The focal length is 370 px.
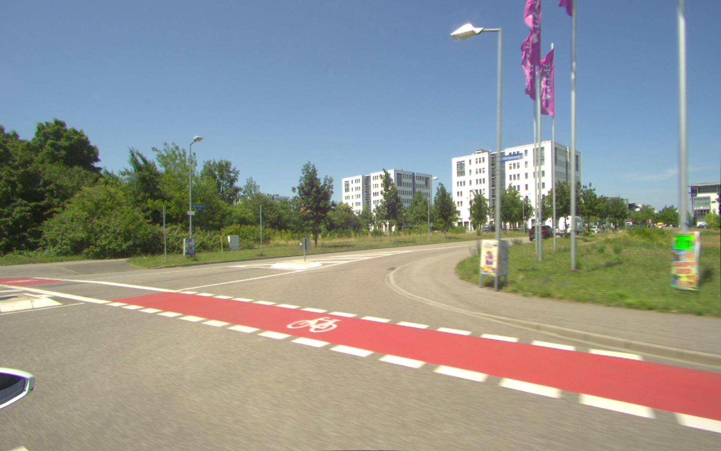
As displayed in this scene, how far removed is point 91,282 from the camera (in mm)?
11984

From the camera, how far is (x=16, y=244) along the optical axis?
26245mm

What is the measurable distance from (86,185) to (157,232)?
23.2ft

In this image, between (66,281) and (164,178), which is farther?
(164,178)

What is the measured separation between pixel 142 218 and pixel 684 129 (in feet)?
92.9

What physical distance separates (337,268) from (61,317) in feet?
32.1

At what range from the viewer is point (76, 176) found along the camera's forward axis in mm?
33264

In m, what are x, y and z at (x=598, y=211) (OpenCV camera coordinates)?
(27.23, -2.36, 42.27)

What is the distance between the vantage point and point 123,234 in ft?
78.5

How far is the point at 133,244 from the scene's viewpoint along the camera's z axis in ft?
80.8

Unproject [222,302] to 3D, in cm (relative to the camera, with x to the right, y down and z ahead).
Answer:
(-304, 148, 807)

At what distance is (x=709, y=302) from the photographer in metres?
6.67

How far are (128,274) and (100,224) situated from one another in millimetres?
12193

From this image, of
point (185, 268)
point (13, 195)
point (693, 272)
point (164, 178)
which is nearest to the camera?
point (693, 272)

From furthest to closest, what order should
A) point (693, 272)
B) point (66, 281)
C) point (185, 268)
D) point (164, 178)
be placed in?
point (164, 178) > point (185, 268) > point (66, 281) > point (693, 272)

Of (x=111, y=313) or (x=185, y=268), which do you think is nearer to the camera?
(x=111, y=313)

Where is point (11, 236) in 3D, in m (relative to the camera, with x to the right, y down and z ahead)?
(-23.85, 0.24, 25.12)

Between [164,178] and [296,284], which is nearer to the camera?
[296,284]

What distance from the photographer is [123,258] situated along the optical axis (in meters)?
23.4

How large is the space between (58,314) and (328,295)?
211 inches

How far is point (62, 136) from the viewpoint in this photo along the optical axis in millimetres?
35064

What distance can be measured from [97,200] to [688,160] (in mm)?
30658

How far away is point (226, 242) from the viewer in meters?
29.5
